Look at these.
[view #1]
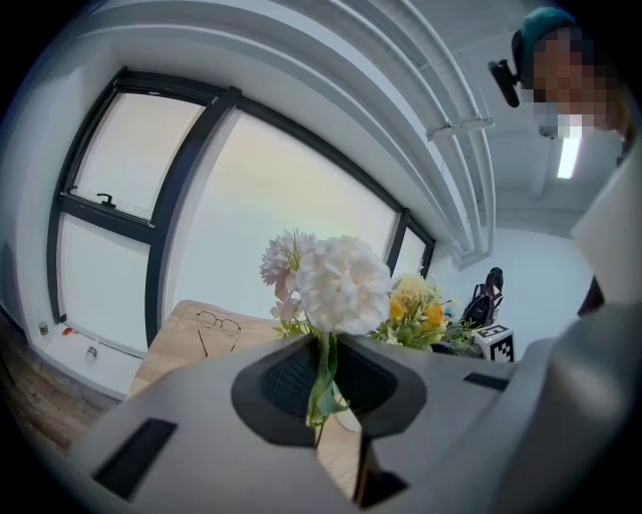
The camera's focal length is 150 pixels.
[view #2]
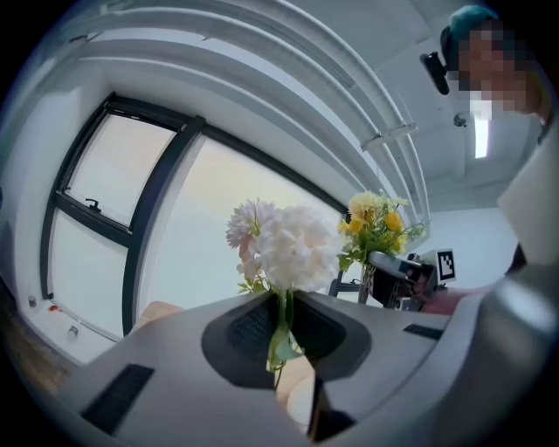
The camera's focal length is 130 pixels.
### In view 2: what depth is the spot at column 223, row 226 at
844 mm

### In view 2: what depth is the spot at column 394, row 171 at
873 mm

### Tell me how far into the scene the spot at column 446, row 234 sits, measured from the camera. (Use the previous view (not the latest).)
1477 mm

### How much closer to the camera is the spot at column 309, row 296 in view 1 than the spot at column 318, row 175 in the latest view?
921 mm

